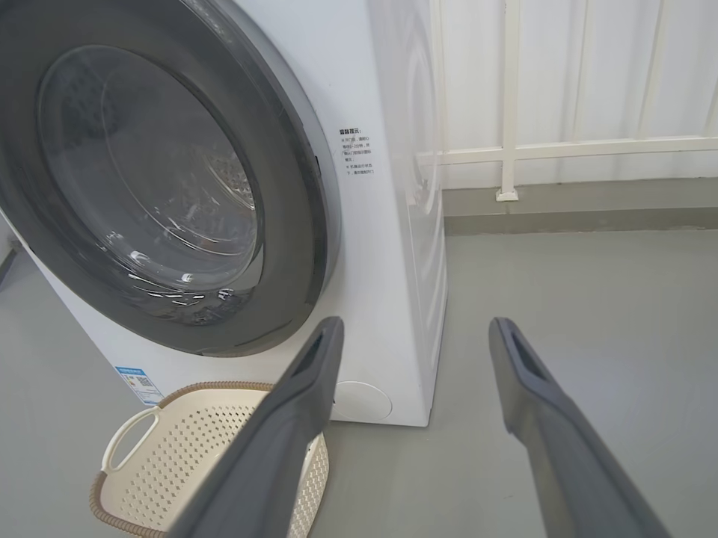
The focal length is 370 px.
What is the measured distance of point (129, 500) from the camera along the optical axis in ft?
1.690

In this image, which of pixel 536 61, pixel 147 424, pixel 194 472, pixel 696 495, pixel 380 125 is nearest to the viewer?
pixel 380 125

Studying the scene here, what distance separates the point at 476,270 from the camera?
38.16 inches

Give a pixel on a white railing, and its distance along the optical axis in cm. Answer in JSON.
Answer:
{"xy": [636, 142], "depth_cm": 95.2}

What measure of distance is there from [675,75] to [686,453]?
3.239ft

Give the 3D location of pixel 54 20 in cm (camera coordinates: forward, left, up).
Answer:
(34.3, 27.6, 22.5)

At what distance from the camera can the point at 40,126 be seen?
44.8cm

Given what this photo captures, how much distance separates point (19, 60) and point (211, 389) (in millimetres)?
466

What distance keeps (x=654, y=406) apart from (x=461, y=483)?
0.335m

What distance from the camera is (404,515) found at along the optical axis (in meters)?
0.485

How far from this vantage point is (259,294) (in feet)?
1.486

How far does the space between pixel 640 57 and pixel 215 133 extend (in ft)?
3.653

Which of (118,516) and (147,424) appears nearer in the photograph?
(118,516)

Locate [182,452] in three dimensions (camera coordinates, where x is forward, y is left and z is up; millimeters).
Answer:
(602, 275, -288)

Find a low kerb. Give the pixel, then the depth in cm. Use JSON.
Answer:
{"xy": [660, 202], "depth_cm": 99.0}

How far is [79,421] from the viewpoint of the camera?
785 mm

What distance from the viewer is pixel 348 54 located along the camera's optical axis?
0.312m

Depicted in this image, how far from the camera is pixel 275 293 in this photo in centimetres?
43.6
